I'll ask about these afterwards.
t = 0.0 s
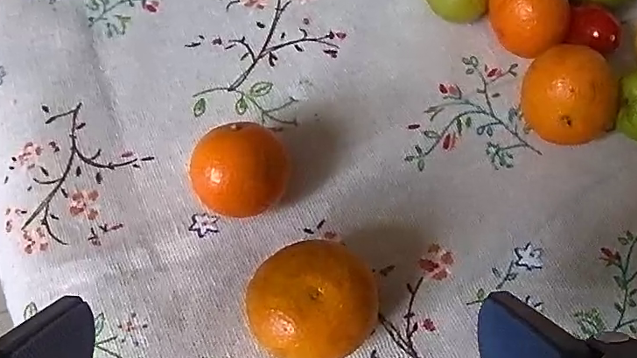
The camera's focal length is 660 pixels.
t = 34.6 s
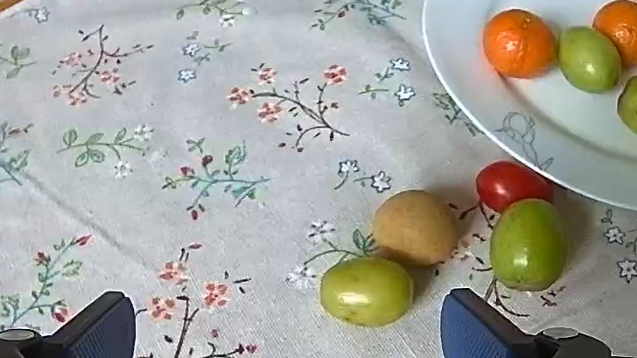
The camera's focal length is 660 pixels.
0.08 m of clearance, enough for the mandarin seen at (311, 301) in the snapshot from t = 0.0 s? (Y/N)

Y.

